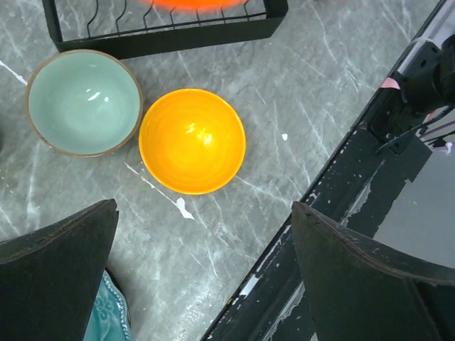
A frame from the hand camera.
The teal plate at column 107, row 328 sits 33 centimeters from the camera.
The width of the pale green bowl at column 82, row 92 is 12 centimeters.
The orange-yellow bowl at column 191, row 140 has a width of 13 centimeters.
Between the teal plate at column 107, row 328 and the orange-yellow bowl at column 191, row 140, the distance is 24 centimeters.
